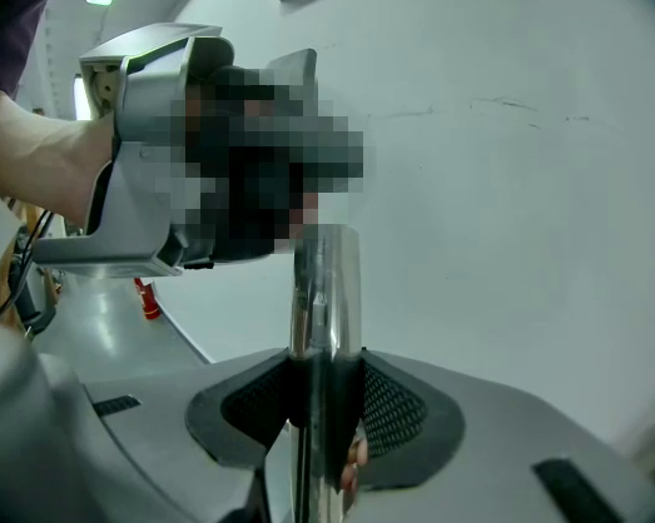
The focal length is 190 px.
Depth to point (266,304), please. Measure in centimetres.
about 42.6cm
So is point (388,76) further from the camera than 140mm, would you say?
yes
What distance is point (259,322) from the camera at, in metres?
about 0.457m
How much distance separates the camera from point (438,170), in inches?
about 7.7in
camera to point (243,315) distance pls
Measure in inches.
about 19.5in
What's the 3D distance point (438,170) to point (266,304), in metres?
about 0.419m
